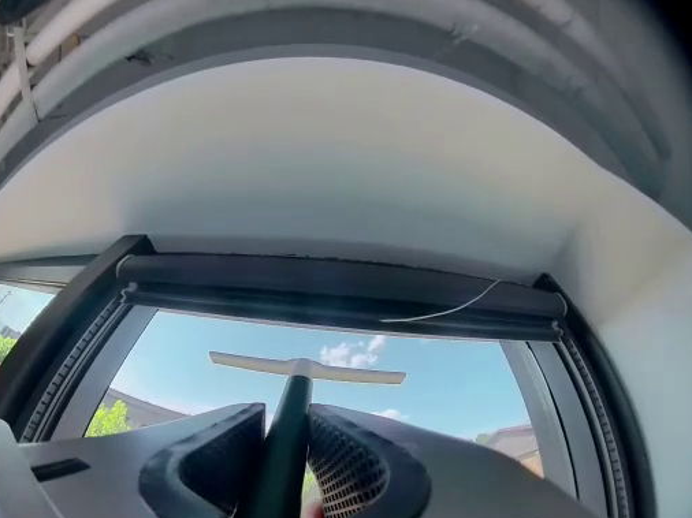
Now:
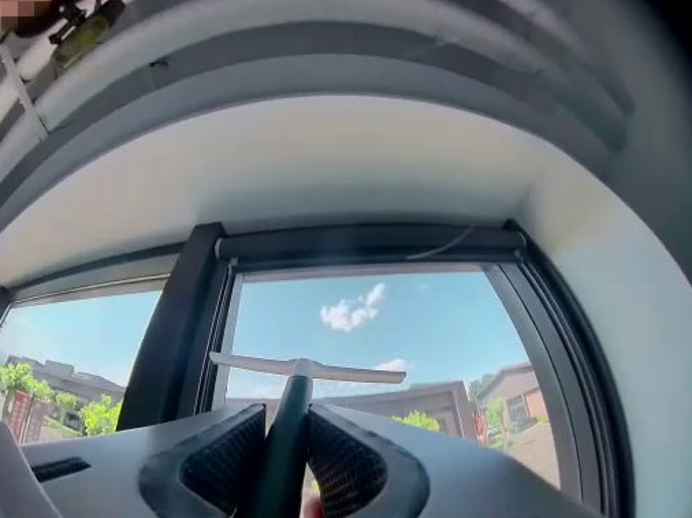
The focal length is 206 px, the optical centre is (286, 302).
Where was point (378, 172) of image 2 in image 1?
[353, 179]
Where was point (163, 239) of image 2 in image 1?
[99, 246]
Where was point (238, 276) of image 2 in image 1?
[136, 307]
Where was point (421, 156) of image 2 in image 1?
[425, 158]
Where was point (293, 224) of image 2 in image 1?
[232, 248]
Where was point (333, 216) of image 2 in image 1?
[285, 242]
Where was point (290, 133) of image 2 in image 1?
[219, 115]
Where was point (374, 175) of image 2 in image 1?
[346, 183]
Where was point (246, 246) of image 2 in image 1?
[149, 268]
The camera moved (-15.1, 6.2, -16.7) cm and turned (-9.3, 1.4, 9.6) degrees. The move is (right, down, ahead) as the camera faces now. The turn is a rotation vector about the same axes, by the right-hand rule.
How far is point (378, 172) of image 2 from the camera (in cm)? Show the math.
Match in image 1: (353, 179)
Lens distortion: too large to triangulate
Estimated depth ≈ 40.1 cm
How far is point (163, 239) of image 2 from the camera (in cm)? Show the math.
Match in image 1: (99, 246)
Lens distortion: too large to triangulate
Estimated depth ≈ 55.4 cm
